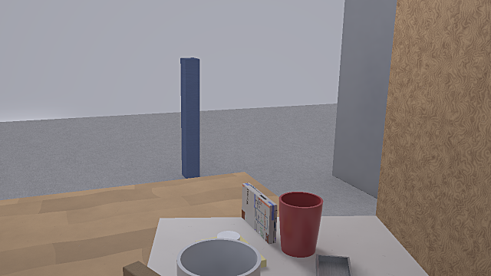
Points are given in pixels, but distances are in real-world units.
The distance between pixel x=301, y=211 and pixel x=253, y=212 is 108 millimetres.
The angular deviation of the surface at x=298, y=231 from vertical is 5°.
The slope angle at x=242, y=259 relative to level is 89°.
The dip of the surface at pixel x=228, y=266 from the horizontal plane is 88°.
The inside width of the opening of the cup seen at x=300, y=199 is 51 millimetres.
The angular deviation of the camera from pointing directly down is 76°.
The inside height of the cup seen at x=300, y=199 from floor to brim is 63 millimetres.
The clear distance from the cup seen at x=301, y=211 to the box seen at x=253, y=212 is 5 millimetres.
